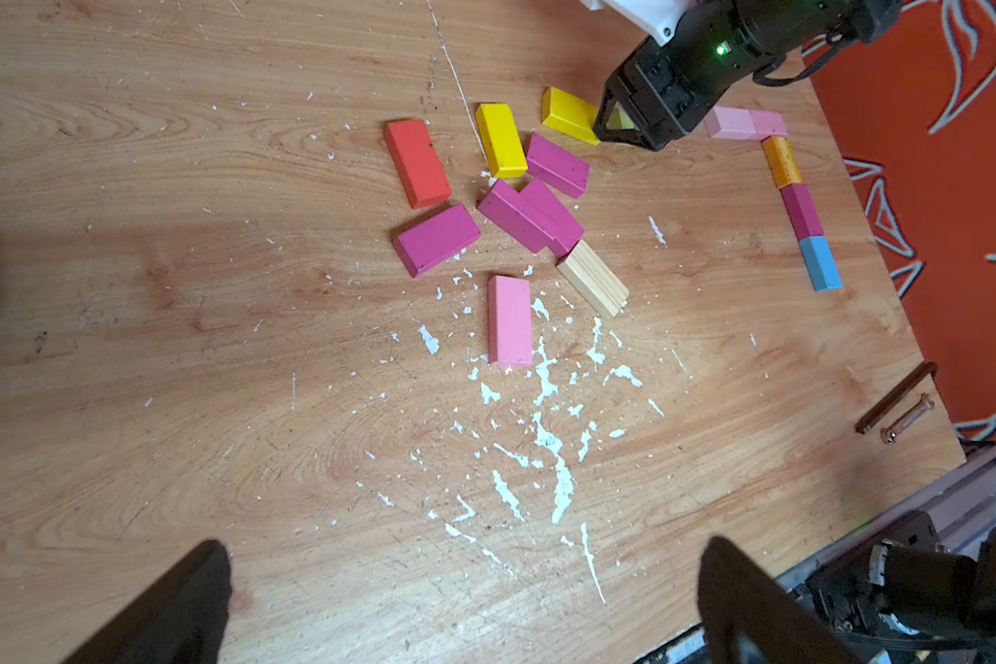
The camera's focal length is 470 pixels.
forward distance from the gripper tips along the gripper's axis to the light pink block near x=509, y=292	0.25 meters.
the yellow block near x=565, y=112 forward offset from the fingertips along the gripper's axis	0.38 meters.
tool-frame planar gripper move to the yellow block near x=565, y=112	0.09 meters to the right, 0.04 meters up.
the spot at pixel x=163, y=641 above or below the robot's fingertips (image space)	Below.
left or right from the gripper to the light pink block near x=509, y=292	Right.
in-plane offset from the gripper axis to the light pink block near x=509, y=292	0.03 meters to the right, 0.06 meters down.
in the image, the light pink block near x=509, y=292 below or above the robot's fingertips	Above.
